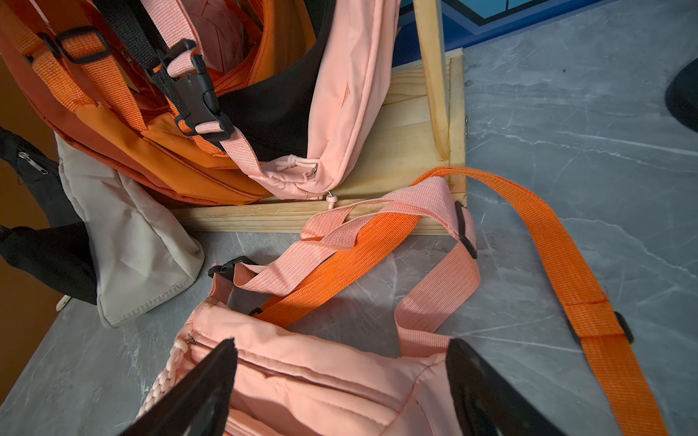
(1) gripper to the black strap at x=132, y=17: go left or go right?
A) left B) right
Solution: A)
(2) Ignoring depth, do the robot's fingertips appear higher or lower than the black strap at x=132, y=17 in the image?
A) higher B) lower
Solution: B)
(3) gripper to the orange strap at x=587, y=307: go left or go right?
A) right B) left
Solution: A)
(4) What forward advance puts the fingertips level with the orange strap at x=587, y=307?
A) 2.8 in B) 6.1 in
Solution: A)
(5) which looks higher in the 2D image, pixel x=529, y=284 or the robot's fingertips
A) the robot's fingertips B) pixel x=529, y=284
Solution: B)
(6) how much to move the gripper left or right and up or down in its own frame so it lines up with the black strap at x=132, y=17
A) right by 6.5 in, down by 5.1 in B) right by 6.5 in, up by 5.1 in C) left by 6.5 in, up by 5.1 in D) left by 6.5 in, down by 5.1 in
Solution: C)
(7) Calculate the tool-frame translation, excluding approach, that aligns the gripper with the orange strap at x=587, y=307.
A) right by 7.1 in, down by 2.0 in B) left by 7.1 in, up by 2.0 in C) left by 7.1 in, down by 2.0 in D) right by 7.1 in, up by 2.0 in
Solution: A)
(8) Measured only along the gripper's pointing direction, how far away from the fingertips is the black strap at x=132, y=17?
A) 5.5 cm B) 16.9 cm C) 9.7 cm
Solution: B)
